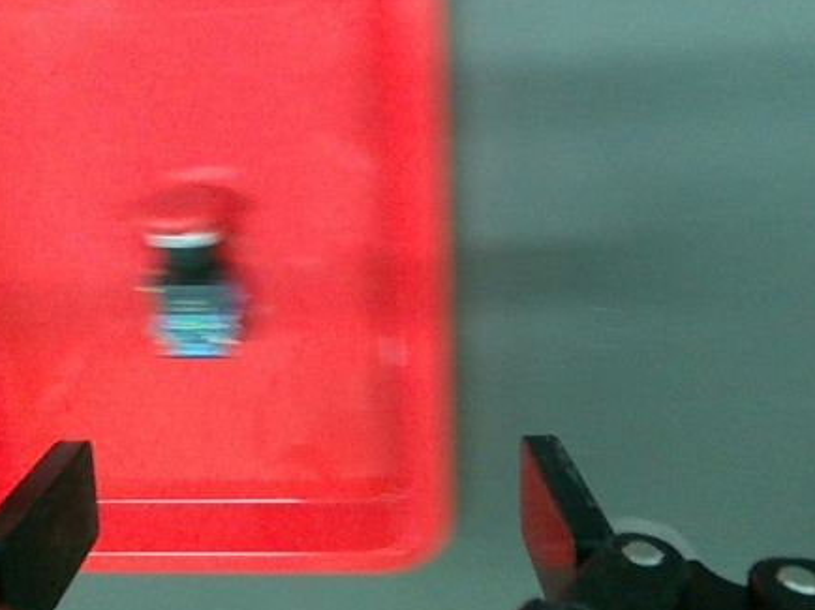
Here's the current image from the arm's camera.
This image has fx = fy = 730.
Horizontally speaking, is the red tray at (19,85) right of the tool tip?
no
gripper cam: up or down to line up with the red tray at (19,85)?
up
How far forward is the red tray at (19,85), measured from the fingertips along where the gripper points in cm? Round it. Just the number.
18
